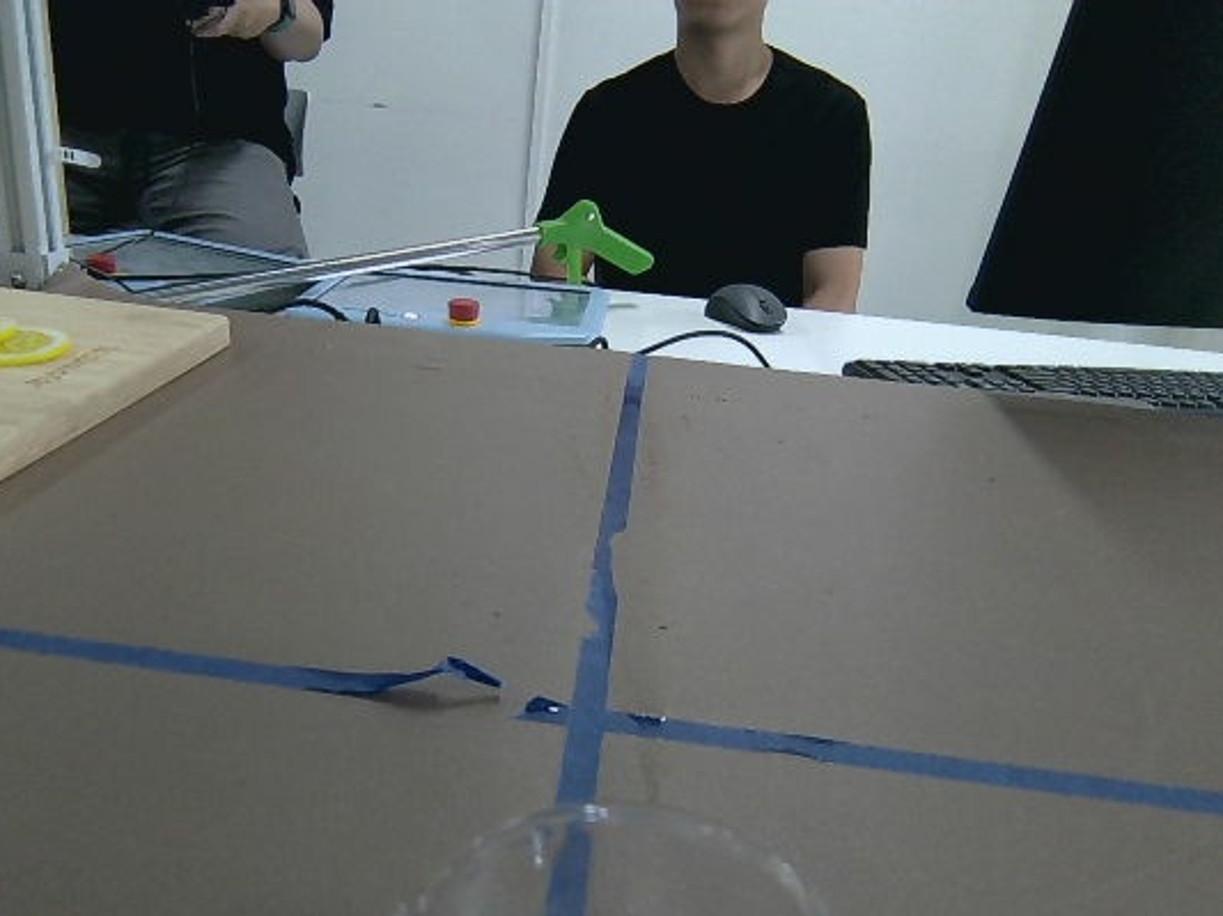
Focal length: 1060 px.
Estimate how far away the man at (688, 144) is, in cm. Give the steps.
Physical size ≈ 45.2 cm
Opposite edges: (564, 132), (868, 162)
Size in the image = √((868 − 564)² + (162 − 132)²) = 305 px
Distance from the camera = focal length × physical size ÷ size in the image = 1060 × 45.2 ÷ 305 = 157.1 cm
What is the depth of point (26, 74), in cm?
61.2
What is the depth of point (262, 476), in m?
0.441
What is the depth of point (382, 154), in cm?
246.6
